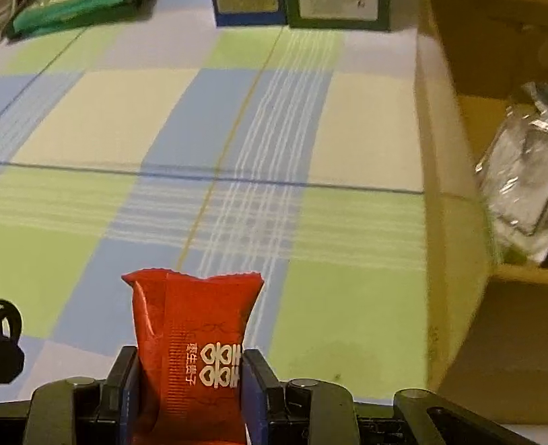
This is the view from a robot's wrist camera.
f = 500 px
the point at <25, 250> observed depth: 371 millimeters.
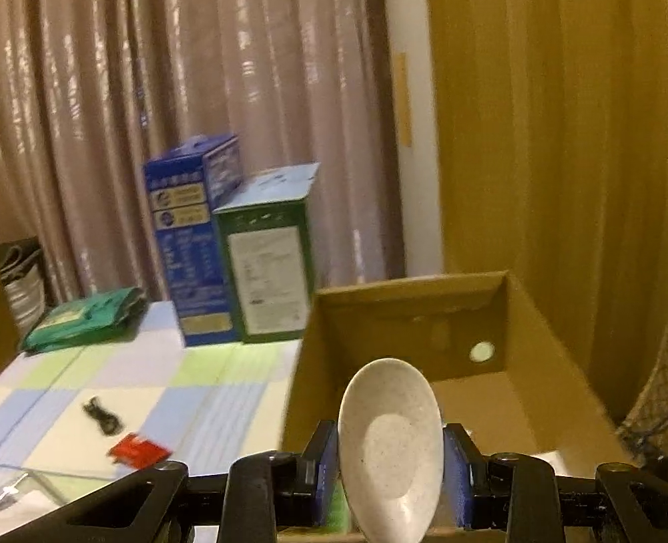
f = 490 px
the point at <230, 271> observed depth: 683 millimeters.
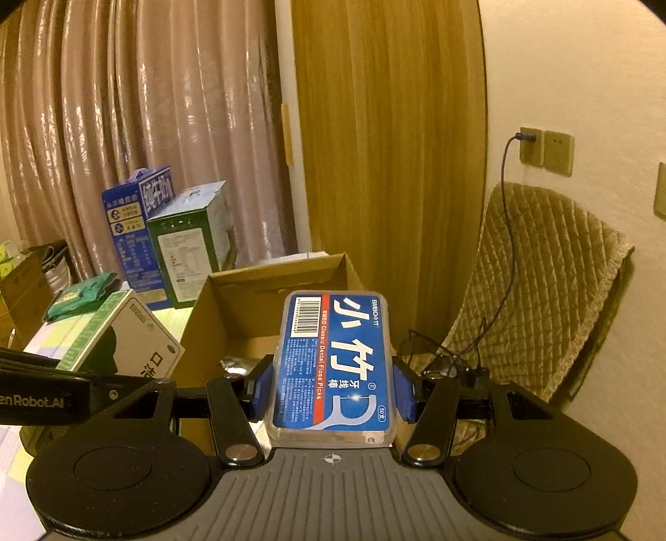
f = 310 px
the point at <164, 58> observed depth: 1061 millimeters.
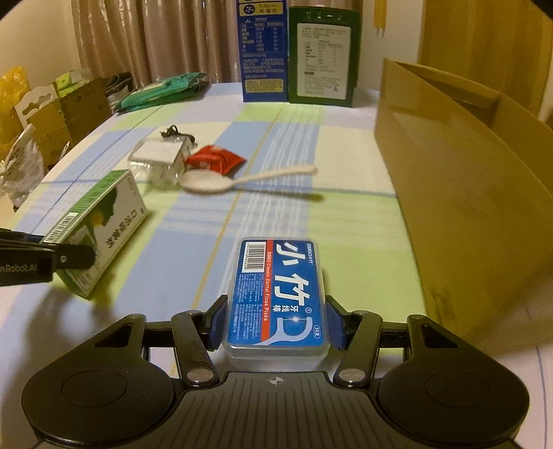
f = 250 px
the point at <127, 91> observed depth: 1181 millimeters.
